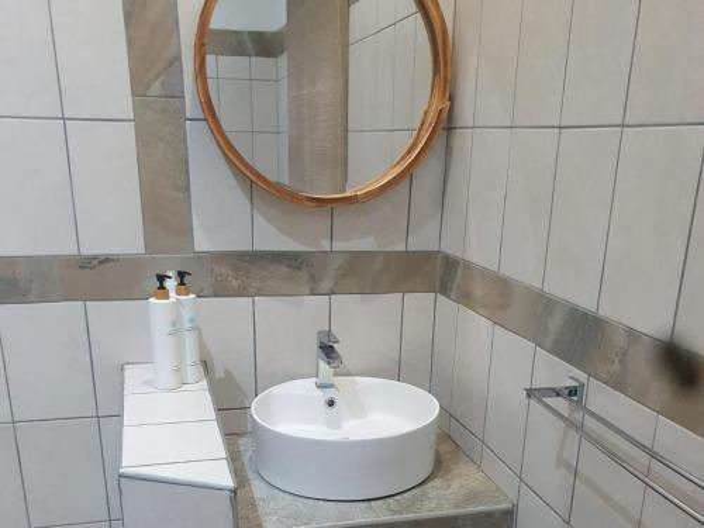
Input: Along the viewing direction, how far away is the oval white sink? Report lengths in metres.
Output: About 1.86 metres from the camera.
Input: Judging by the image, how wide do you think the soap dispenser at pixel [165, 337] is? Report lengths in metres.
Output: 0.06 metres
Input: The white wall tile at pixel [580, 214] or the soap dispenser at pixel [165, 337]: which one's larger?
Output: The white wall tile is larger.
